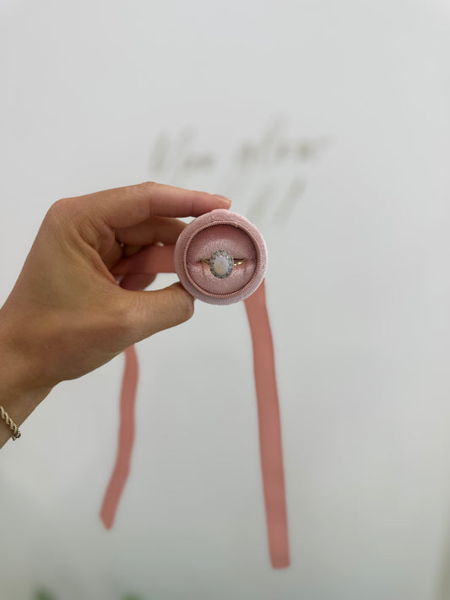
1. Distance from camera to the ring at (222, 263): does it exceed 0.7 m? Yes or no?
no
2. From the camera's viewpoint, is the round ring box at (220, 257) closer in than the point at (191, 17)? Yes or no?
yes
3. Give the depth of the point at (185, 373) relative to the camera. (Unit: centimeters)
It's 40.6 cm away.
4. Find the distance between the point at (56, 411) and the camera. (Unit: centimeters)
Looks like 42.1 cm.
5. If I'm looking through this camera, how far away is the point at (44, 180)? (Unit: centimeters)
About 40.9 cm from the camera.
